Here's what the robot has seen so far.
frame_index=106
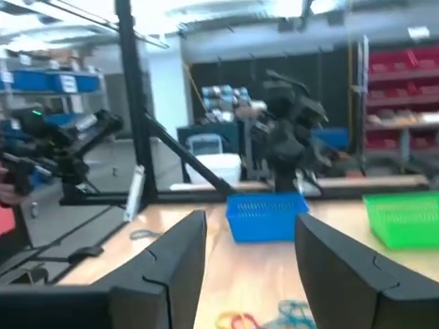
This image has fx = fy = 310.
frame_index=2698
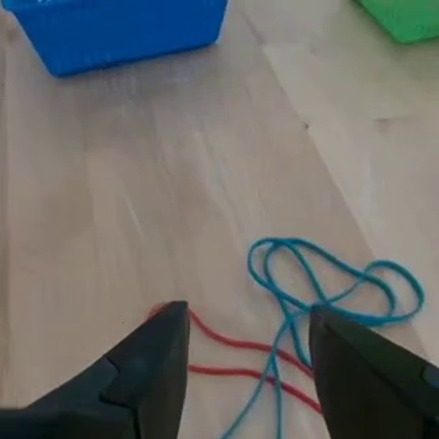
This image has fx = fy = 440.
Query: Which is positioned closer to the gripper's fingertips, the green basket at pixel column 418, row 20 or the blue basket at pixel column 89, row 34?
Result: blue basket
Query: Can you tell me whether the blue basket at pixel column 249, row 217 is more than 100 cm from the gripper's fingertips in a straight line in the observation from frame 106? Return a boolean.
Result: False
